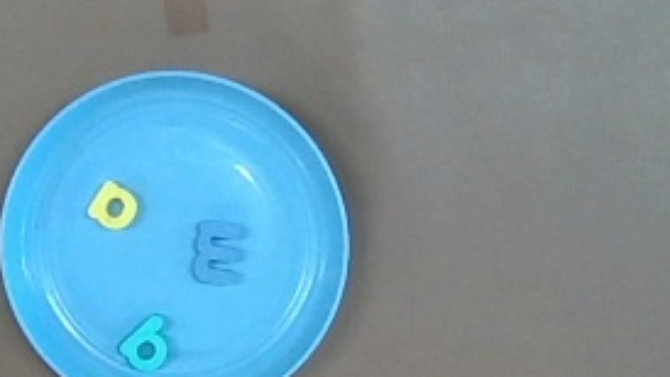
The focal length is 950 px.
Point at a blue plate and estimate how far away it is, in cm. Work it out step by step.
Pixel: (174, 243)
Endpoints: (1, 244), (348, 244)
Span in pixels = 348 − 1 = 347 px
Actual span ≈ 19.8 cm
Depth = focal length × actual span / span in pixels = 950 × 19.8 / 347 = 54.2 cm
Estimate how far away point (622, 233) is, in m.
0.559
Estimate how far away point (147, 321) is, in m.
0.559
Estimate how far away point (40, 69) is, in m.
0.549
